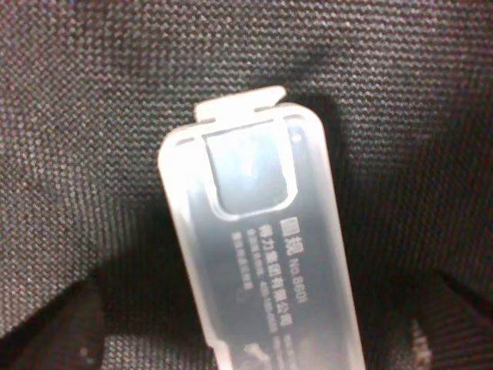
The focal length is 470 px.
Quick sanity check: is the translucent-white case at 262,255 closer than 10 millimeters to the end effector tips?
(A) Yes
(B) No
B

